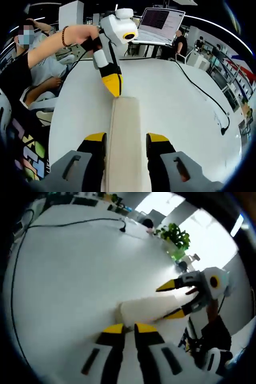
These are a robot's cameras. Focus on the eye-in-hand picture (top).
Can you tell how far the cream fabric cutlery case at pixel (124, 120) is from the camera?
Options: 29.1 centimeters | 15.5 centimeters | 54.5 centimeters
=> 15.5 centimeters
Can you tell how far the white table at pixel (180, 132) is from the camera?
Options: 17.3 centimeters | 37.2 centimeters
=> 17.3 centimeters
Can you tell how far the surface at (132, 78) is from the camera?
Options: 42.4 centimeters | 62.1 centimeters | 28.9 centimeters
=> 28.9 centimeters
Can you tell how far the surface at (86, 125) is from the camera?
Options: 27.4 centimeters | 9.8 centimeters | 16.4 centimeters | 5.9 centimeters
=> 16.4 centimeters
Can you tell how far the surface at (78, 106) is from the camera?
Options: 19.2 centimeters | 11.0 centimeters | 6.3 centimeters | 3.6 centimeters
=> 19.2 centimeters
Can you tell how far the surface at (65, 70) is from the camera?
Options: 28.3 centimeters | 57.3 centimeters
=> 57.3 centimeters
